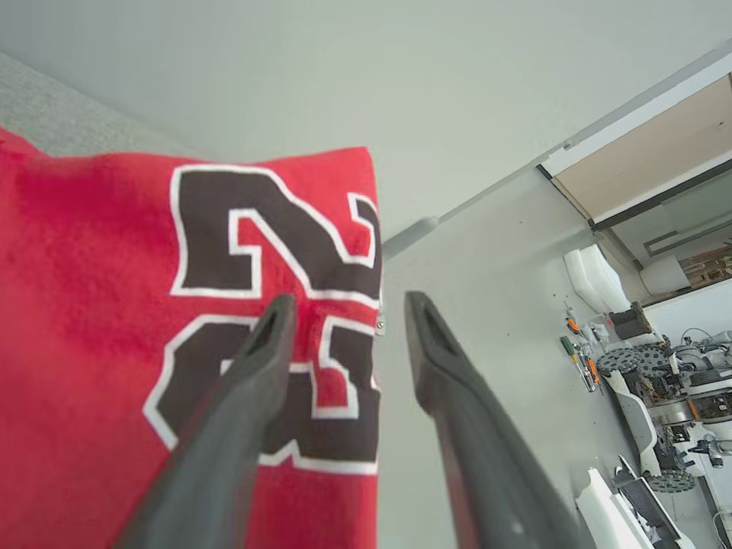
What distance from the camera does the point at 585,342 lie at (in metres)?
2.15

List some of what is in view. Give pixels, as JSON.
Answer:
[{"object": "garment", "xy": [39, 320]}]

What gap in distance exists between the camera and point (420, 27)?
0.46 m

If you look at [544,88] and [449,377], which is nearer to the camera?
[449,377]

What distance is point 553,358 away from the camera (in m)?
1.81

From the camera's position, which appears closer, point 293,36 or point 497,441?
point 497,441

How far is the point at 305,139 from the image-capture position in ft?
1.92

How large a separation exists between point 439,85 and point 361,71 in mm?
113

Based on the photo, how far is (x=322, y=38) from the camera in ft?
1.50

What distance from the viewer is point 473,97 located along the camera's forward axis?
0.55 metres

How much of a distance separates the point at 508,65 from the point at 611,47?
0.438 ft

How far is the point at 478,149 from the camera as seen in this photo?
0.64 m

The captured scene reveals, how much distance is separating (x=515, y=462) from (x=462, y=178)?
67.4cm

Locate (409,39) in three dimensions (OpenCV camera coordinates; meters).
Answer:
(0.054, -0.295, 0.472)

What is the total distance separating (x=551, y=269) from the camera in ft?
7.80

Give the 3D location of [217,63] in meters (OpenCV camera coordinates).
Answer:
(-0.192, -0.274, 0.469)

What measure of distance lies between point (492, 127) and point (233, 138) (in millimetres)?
405
